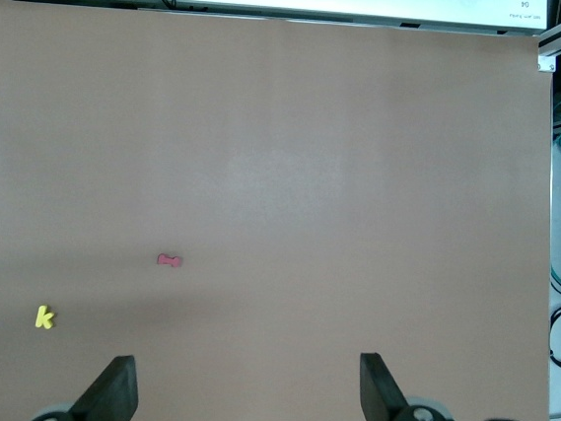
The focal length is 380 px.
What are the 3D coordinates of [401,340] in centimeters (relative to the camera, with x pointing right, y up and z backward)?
(21.9, -23.6, -68.5)

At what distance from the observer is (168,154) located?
61.3 cm

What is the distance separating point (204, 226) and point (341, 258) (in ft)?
0.791

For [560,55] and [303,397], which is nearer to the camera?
[303,397]

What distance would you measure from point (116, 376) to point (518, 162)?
0.794m

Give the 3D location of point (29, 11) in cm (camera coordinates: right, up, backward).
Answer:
(-38.1, 30.2, -57.5)

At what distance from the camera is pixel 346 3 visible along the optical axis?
655 millimetres

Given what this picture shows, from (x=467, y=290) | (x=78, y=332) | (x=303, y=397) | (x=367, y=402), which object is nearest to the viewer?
(x=367, y=402)

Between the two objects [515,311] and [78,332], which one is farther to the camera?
[515,311]

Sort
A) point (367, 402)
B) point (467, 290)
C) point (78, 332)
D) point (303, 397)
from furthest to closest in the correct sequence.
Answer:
point (467, 290), point (303, 397), point (78, 332), point (367, 402)

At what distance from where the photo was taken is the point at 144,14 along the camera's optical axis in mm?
605

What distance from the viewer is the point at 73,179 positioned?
1.928ft

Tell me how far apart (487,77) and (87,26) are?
693mm

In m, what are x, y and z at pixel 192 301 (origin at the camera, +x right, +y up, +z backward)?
(-0.144, -0.149, -0.620)

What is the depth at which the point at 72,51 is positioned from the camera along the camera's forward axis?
0.587 meters

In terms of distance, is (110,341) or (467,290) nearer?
(110,341)

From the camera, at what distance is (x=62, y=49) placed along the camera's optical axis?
23.00 inches

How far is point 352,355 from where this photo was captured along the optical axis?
2.193 feet

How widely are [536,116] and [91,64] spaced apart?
2.605ft

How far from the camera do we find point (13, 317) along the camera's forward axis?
0.572 metres

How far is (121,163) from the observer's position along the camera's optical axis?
1.970 ft

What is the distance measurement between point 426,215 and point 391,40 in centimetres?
31.4

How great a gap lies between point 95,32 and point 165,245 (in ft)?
1.152
